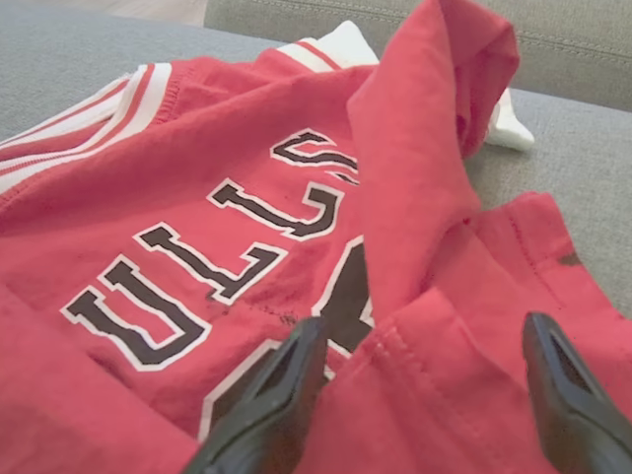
Question: does the spot at pixel (391, 269) sit closer to the lens than the spot at pixel (347, 285) does
Answer: yes

Question: does the spot at pixel (191, 188) sit closer to the lens than the spot at pixel (336, 0) does
Answer: yes

Question: Is the spot at pixel (278, 164) in excess of 500 mm from the lens?
Answer: no

Question: How far off is the spot at pixel (350, 82) from whoever took this picture? Answer in a sentence.
Answer: From where the picture was taken, the spot at pixel (350, 82) is about 208 mm away.

Question: How much distance separates the camera from the spot at pixel (265, 104)? Answer in a sentence.
Answer: The range from the camera to the spot at pixel (265, 104) is 211 mm.

Question: Based on this photo, what's the distance between the spot at pixel (347, 285) and the spot at pixel (191, 188)? Answer in a sentence.
Answer: The distance separating the spot at pixel (347, 285) and the spot at pixel (191, 188) is roughly 87 mm.

Question: The spot at pixel (265, 104) and the spot at pixel (278, 164): distance? Answer in a sentence.
Answer: The 3D distance between the spot at pixel (265, 104) and the spot at pixel (278, 164) comes to 26 mm.

